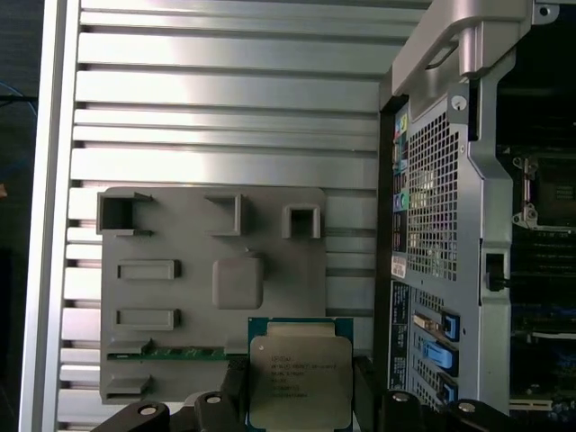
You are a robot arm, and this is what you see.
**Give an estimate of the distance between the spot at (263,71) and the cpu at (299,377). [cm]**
Approximately 31 centimetres

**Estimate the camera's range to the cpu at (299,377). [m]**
Approximately 0.14 metres

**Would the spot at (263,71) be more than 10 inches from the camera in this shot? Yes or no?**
Yes

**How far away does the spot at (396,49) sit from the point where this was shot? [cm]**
Approximately 36 centimetres

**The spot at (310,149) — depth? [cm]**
Approximately 36 centimetres

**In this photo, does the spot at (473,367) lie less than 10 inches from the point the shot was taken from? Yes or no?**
Yes

